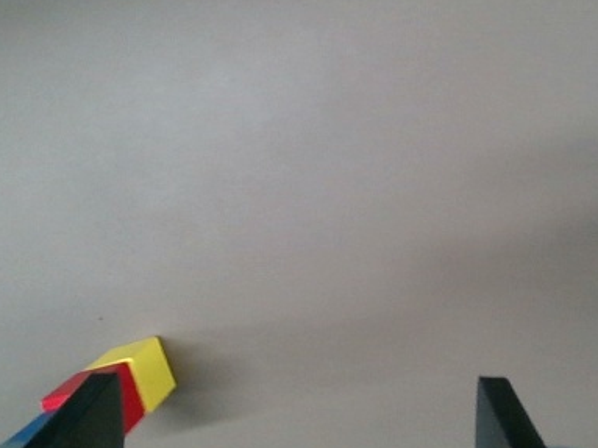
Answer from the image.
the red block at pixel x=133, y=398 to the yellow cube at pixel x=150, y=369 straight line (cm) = 3.5
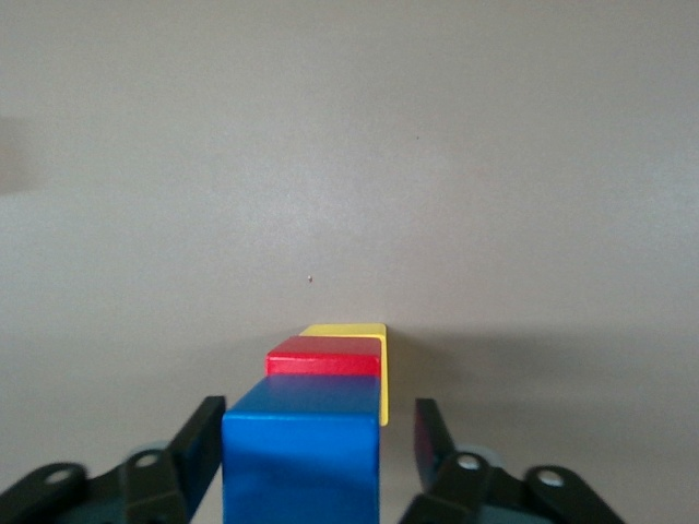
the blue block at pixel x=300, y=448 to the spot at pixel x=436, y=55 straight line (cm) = 25.2
